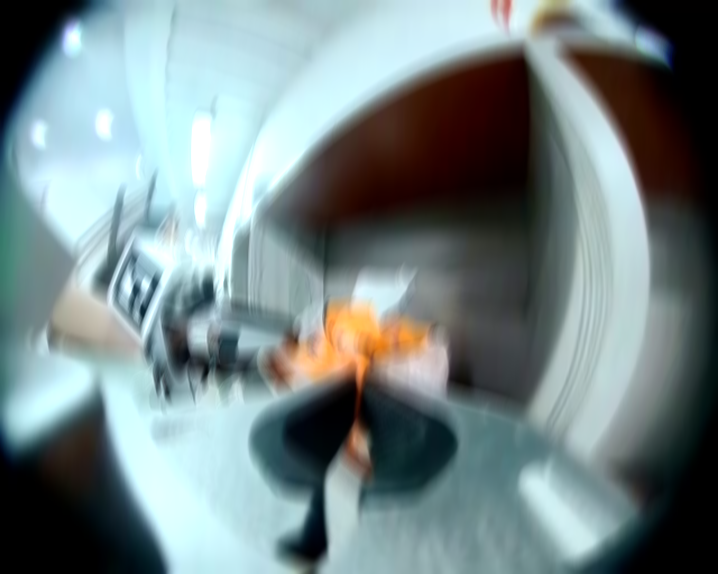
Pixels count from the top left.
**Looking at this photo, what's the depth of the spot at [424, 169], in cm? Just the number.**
11.2

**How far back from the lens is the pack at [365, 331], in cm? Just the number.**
11.6

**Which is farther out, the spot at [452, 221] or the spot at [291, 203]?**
spot at [291, 203]

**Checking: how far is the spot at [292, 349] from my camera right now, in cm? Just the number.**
16.6

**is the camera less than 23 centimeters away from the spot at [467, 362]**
Yes

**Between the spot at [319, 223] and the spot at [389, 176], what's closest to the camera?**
spot at [389, 176]

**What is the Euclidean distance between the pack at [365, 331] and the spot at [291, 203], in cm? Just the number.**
17.3

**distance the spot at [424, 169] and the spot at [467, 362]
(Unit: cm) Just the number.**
18.0

